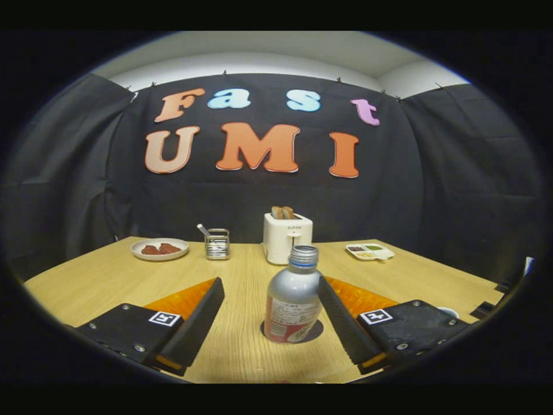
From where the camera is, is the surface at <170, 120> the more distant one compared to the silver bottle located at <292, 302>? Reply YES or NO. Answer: YES
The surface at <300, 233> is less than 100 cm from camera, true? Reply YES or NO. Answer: YES
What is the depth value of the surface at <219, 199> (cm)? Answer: 72.3 cm
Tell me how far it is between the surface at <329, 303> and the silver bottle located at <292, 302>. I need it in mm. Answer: 55 mm
